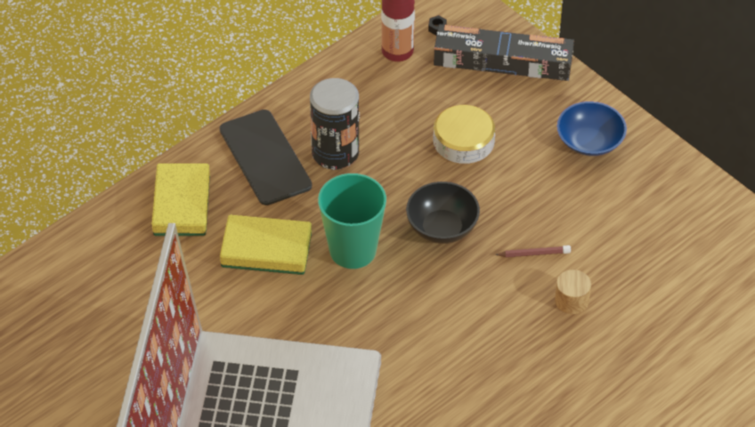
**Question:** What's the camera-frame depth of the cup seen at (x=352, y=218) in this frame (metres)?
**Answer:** Approximately 2.99 m

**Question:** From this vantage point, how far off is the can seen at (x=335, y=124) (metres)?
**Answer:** Approximately 3.01 m

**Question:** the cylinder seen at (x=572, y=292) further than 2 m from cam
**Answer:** Yes

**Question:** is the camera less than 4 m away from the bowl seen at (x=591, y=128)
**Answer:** Yes

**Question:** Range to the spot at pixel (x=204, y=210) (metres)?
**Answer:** Approximately 3.01 m

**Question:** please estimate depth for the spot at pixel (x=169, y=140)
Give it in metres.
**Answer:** Approximately 4.30 m

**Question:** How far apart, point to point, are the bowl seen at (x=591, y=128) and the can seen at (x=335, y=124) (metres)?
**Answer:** Approximately 0.38 m

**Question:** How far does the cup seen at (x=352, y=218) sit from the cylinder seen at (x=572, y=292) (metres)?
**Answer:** Approximately 0.32 m

